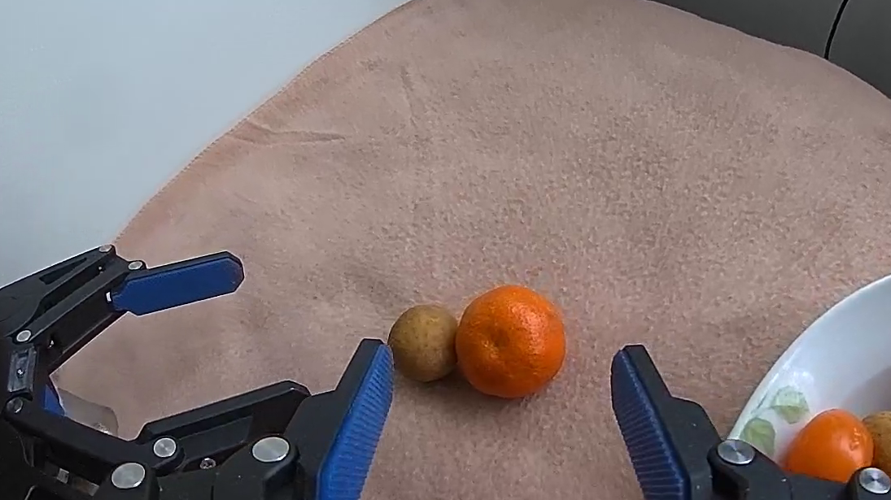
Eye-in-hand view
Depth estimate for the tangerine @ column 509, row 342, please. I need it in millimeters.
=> 152 millimeters
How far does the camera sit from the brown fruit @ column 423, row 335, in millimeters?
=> 167 millimeters
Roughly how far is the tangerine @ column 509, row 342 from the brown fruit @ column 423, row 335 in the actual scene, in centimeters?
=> 3.3 centimeters
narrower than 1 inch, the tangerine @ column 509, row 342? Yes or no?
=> no
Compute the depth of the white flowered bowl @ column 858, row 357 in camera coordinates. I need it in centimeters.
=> 11.9 centimeters
